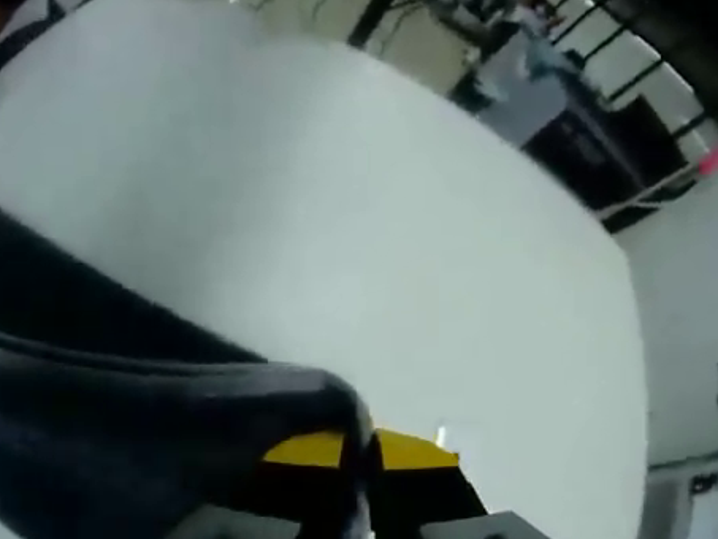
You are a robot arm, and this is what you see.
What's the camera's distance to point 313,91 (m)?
Somewhere near 0.332 meters.

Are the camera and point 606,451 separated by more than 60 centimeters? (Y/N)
N

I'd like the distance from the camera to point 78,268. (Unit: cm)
Depth: 16.3 centimeters.

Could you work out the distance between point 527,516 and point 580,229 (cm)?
Estimated: 50.7 centimeters.

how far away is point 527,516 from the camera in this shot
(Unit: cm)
It's 24.2 centimeters away.

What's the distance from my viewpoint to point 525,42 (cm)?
It's 172.1 centimeters away.

